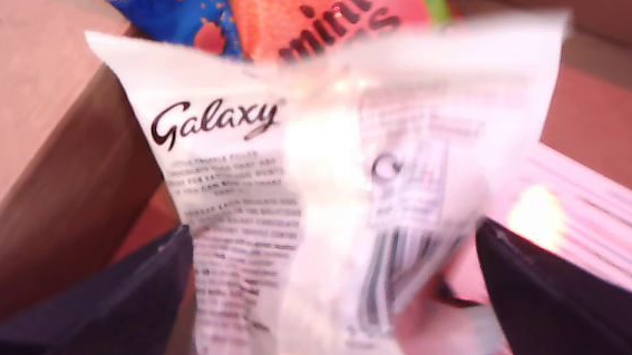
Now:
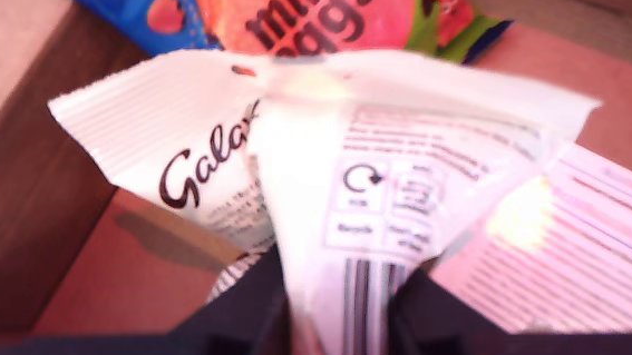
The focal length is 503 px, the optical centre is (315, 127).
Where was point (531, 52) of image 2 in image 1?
hidden
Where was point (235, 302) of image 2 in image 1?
on the gripper
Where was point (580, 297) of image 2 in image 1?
hidden
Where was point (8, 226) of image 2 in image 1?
[60, 222]
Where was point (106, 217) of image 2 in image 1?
[141, 220]
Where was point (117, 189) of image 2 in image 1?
[153, 195]
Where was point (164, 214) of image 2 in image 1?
hidden
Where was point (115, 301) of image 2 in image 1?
hidden
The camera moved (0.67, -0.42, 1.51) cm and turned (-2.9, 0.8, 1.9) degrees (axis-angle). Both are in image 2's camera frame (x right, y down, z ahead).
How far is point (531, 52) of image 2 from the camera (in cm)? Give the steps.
In image 1: hidden, so can't triangulate
Estimated depth ≈ 18.0 cm
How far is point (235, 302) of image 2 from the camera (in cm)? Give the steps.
In image 1: it moves with the camera, so can't triangulate
Estimated depth ≈ 8.9 cm
